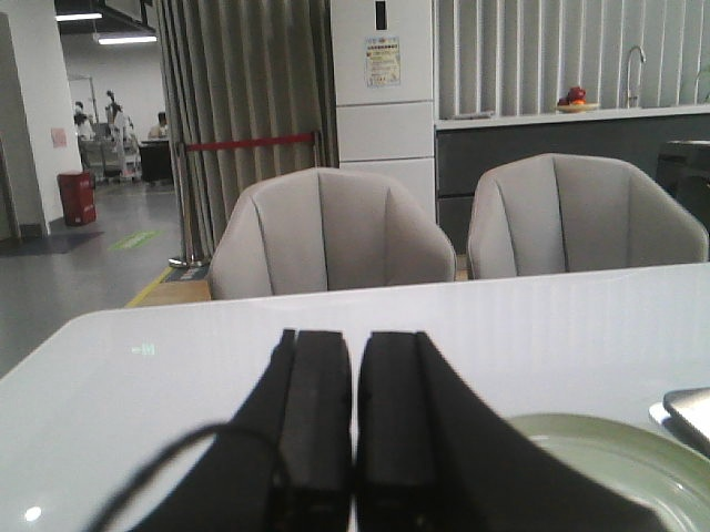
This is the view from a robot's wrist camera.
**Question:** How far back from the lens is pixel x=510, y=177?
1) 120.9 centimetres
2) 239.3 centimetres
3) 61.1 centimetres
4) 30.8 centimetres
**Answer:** 1

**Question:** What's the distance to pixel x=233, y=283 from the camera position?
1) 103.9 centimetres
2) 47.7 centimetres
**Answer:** 1

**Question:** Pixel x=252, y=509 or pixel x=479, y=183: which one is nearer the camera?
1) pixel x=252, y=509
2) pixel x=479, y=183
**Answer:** 1

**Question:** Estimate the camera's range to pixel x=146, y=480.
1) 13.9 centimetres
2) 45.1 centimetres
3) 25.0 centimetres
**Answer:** 2

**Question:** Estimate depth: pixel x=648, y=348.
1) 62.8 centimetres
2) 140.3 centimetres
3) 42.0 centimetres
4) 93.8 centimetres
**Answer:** 1

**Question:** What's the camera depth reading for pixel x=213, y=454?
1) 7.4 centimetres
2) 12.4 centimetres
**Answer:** 1

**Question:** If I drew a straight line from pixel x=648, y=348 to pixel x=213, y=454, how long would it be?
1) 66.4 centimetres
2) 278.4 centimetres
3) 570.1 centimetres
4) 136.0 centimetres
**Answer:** 1

